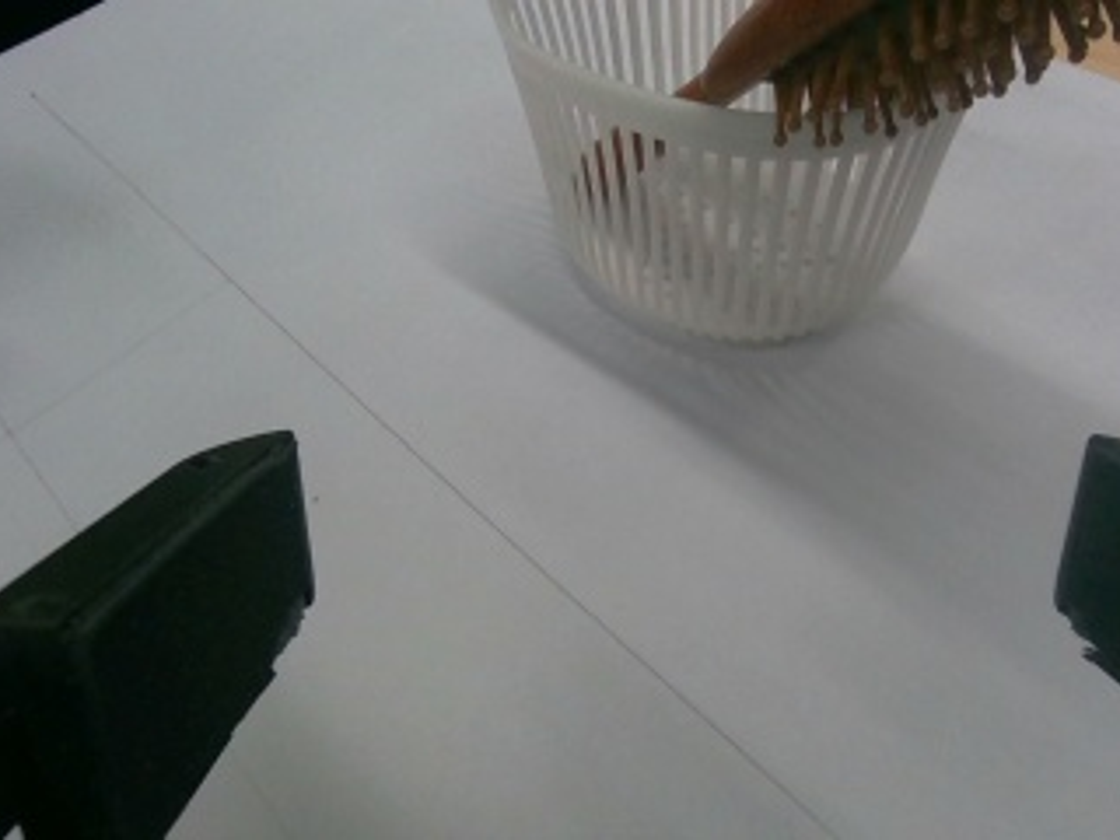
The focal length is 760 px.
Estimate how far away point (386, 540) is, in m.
0.23
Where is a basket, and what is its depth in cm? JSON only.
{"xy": [733, 236], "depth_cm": 21.7}
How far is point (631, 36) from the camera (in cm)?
27.0
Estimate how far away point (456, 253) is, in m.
0.29
